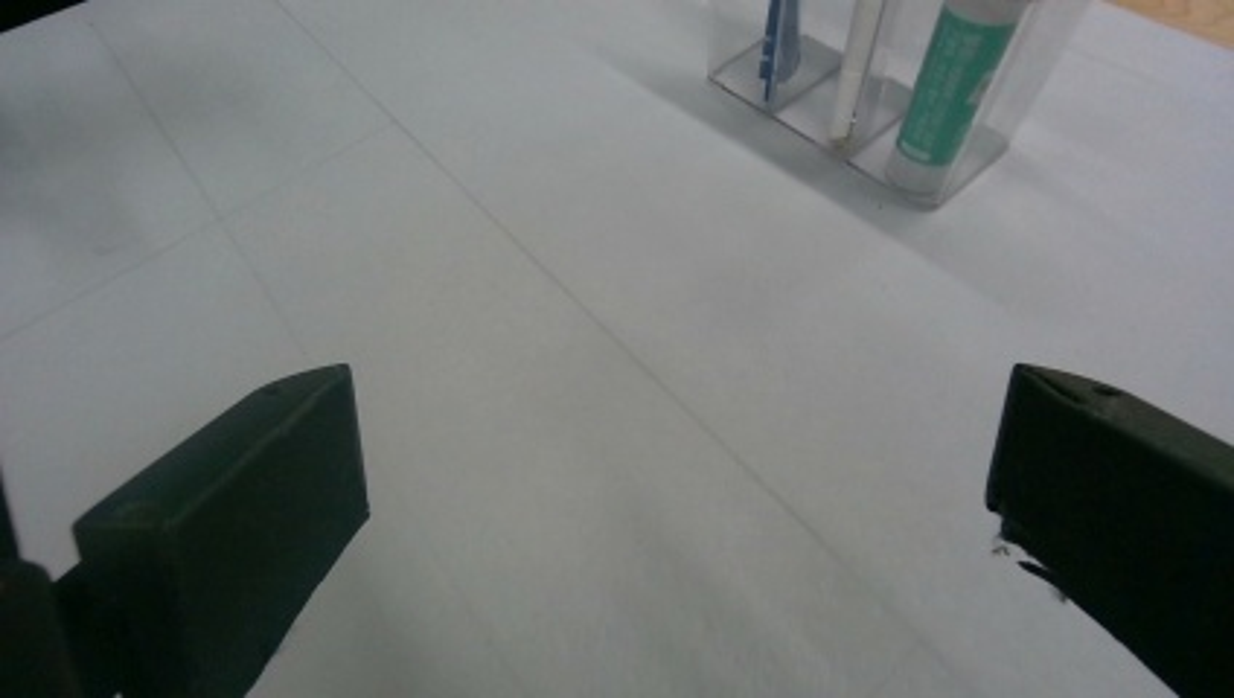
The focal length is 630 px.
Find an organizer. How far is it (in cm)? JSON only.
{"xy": [900, 79], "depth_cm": 22.0}
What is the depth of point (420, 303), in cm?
24.8
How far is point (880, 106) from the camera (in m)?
0.23
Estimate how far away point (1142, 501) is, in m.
0.07
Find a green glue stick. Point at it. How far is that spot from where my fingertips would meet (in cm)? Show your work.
Where the fingertips would meet: at (665, 396), depth ≈ 11.2 cm
Green glue stick: at (973, 30), depth ≈ 18.9 cm
Forward = object depth - fingertip depth = 18.9 - 11.2 = 7.7 cm
Right of the fingertips ≈ 10.0 cm
Down from the fingertips ≈ -10.5 cm
Straight-line distance = √(forward² + right² + down²) = √(7.7² + 10.0² + (-10.5)²) = 16.4 cm
